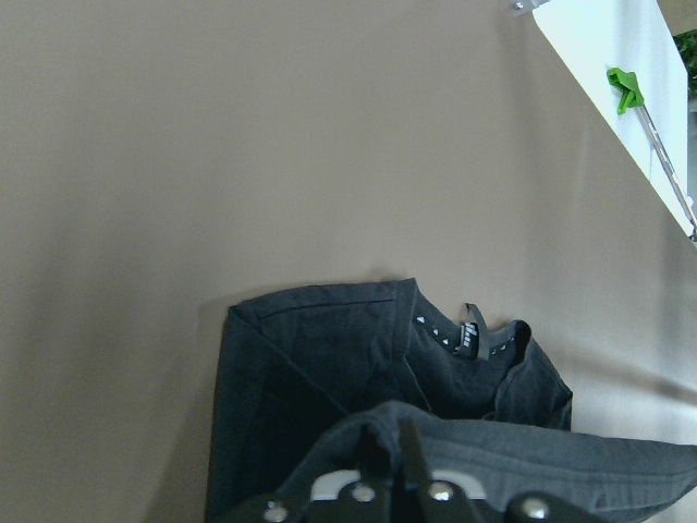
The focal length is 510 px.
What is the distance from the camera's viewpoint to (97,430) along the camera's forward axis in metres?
0.215

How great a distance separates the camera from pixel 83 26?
0.232m

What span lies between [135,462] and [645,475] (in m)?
0.260

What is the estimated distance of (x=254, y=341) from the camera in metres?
0.272

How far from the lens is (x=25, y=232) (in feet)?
0.670

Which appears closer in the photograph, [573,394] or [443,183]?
[443,183]

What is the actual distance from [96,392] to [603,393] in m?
0.590

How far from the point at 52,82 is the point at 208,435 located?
0.579 feet

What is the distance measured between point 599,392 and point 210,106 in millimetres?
556

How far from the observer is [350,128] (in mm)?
354

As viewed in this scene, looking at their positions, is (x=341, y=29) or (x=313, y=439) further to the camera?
(x=341, y=29)

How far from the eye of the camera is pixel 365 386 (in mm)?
320

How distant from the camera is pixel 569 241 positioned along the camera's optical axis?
1.971 ft

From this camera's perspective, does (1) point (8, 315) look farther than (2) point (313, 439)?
No

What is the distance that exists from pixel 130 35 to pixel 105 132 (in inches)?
2.11

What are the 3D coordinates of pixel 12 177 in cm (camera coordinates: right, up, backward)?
(-13.5, 3.5, -20.3)

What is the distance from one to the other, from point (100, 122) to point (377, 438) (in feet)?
0.632

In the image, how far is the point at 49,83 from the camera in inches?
8.60

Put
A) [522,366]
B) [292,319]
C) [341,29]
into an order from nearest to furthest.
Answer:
[292,319] < [341,29] < [522,366]

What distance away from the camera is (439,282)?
405 mm

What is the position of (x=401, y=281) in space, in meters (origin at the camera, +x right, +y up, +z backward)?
(0.037, -0.012, -0.356)

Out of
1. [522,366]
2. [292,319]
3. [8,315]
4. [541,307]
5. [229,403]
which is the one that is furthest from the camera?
[541,307]

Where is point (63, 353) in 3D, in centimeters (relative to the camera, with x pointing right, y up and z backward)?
(-11.8, -3.7, -21.0)
